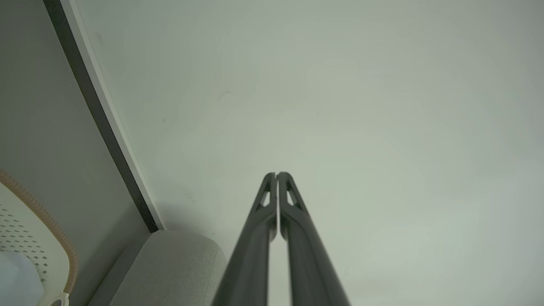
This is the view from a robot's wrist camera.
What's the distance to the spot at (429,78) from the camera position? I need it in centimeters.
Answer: 45.9
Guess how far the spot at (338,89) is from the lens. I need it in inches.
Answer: 19.2
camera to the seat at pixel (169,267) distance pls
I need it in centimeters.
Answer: 53.8
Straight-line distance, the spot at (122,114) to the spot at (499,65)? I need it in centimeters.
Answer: 90.4
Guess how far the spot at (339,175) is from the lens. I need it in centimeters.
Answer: 62.8
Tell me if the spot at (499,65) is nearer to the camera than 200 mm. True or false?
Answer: false
